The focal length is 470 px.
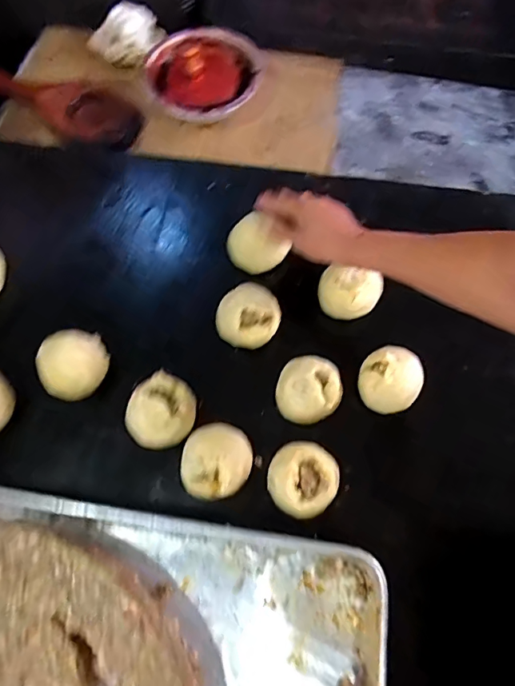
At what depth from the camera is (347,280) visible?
581mm

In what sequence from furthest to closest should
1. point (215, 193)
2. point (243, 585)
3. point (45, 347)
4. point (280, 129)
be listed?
point (280, 129), point (215, 193), point (45, 347), point (243, 585)

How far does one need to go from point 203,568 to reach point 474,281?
40.3 centimetres

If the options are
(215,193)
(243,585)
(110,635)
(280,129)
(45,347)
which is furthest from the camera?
(280,129)

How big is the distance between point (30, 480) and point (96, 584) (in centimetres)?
16.4

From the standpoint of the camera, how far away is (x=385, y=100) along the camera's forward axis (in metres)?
0.79

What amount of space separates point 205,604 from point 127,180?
22.79 inches

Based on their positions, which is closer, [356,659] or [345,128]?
[356,659]

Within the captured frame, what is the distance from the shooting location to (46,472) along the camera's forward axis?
55.5 centimetres

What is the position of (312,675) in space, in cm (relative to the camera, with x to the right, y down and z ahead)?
(5.5, 33.6, 47.0)

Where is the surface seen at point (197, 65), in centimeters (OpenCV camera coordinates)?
(-9.3, -43.3, 72.7)

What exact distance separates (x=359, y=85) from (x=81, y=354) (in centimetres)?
64.1

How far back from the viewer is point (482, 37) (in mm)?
882

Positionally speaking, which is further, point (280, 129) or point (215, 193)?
point (280, 129)

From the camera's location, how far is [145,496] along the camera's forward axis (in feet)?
1.79

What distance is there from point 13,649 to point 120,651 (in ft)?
0.33

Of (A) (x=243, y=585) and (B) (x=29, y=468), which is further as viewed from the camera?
(B) (x=29, y=468)

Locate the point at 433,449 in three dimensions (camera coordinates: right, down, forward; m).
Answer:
(0.239, 0.145, 0.634)

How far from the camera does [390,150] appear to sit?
0.75 m

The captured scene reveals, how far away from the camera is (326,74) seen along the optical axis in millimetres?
794

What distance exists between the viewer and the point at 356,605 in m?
0.49

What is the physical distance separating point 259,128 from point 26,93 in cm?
37.9

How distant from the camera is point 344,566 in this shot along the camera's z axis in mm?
501
